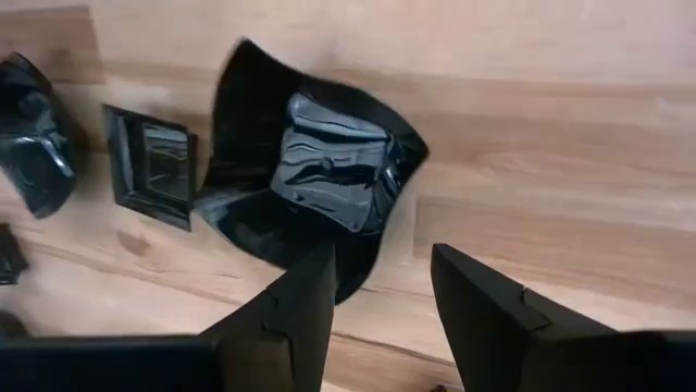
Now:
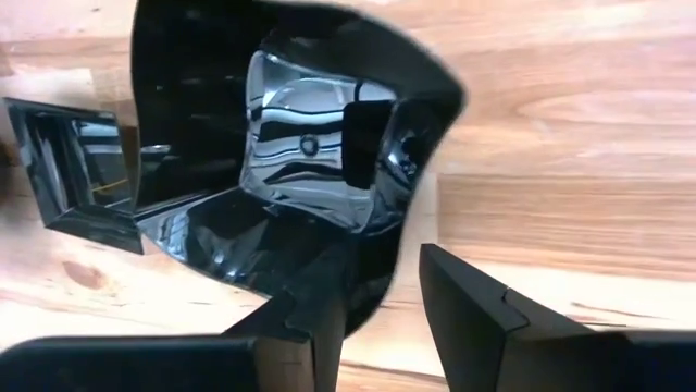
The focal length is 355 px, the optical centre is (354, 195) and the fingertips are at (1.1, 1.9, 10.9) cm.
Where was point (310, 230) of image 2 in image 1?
[320, 226]
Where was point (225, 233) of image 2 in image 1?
[260, 221]
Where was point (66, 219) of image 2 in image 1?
[132, 199]
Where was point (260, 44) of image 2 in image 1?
[298, 87]
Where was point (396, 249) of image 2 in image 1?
[378, 247]
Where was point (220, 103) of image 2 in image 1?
[268, 130]
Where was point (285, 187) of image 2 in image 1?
[305, 193]
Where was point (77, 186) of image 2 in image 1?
[141, 174]
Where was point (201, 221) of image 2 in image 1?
[242, 211]
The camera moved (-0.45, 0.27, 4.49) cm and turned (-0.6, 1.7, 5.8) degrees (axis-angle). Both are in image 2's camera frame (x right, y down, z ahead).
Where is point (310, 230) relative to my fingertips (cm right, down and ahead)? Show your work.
Same point in image 1: (320, 226)
Lens distortion: small
Without the rotation = (320, 226) rotated by (0.6, -1.7, -5.8) degrees = (313, 226)
Shift in y = 226 - 230 = -4 px, too small to triangulate
Estimated depth: about 11.6 cm
Right of the camera = (x - centre x) * depth / focal length = (310 - 354) * 11.6 / 355 = -1.4 cm
Down from the camera = (y - centre y) * depth / focal length = (230 - 195) * 11.6 / 355 = 1.1 cm
From the fingertips = (right, down, depth) - fingertips = (-1.4, 1.1, 11.6) - (1.1, 1.9, 10.9) = (-2.5, -0.8, 0.7) cm
Is that point where the fingertips would close? maybe
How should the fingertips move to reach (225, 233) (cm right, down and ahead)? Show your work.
Same point in image 1: (260, 221)
Lens distortion: small
Without the rotation = (260, 221) rotated by (0.6, -1.7, -5.8) degrees = (252, 227)
Shift in x = 252 - 225 = 27 px
Pixels from centre = 252 - 354 = -102 px
Depth = (focal length * move right - pixels from centre * move ahead) / shift = (355 * (-0.45) - (-102) * 4.49) / 27 = (-159.75 - (-457.98)) / 27 = 298.23 / 27 = 11.0 cm
Right of the camera = (x - centre x) * depth / focal length = (225 - 354) * 11.0 / 355 = -4.0 cm
Down from the camera = (y - centre y) * depth / focal length = (233 - 195) * 11.0 / 355 = 1.2 cm
From the fingertips = (right, down, depth) - fingertips = (-4.0, 1.2, 11.0) - (1.1, 1.9, 10.9) = (-5.1, -0.7, 0.1) cm
Is that point where the fingertips would close? no
